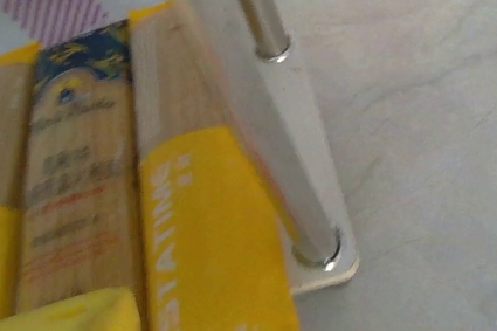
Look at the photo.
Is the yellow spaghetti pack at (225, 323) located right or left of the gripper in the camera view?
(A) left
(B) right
A
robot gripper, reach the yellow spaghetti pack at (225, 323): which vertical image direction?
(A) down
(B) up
A
